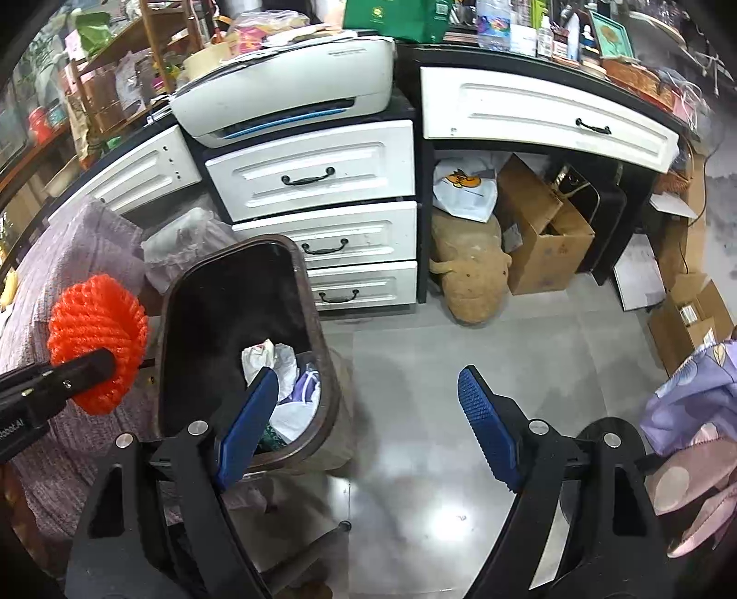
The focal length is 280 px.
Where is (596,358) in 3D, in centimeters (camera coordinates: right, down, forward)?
(74.5, 20.0, 69.9)

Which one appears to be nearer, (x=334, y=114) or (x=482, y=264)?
(x=334, y=114)

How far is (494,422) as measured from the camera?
0.078 meters

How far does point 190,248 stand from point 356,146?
0.464 meters

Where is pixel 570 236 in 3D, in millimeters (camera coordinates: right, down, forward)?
(590, -181, 668)

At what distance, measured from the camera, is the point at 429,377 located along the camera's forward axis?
76.4 centimetres

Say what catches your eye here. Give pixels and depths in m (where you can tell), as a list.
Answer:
- tan stuffed sack [469,276]: 0.719 m
- orange net [96,341]
- bin [175,300]: 0.330 m

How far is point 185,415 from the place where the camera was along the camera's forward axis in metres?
0.268

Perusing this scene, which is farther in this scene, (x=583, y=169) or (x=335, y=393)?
(x=583, y=169)

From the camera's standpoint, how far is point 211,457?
0.061m

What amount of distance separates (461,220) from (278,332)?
1.898ft

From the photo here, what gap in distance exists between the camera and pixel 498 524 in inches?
19.20

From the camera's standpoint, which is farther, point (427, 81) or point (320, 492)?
point (320, 492)

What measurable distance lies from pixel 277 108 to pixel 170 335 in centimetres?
39.2

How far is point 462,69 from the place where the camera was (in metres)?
0.345

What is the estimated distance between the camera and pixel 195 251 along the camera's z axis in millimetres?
602

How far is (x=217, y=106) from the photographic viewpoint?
35.5cm

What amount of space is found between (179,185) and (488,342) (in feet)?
3.047
